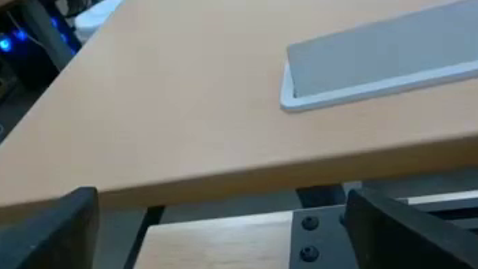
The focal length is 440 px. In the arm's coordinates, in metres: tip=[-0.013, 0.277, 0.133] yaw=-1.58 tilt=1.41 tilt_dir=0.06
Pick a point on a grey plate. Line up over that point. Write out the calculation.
Grey plate: pixel (411, 52)
Going straight down, the gripper lands: below the image
Gap right in the image ≈ 0.115 m
Gap up in the image ≈ 0.186 m
Image right, in the arm's axes = (cos(yaw), sin(yaw)) = (cos(-1.58), sin(-1.58)) = (-0.009, -1.000)
Image up, in the arm's axes = (-sin(yaw), cos(yaw)) = (1.000, -0.009)
Move = gap right × image right + gap up × image up = 0.115 × (-0.009, -1.000) + 0.186 × (1.000, -0.009) = (0.185, -0.117) m
Target = tip + move = (-0.013, 0.277) + (0.185, -0.117) = (0.172, 0.160) m
Length of the move = √(0.185² + (-0.117)²) = 0.219 m
Lined up before the move (within 0.02 m)? 0.219 ≥ 0.02, so no
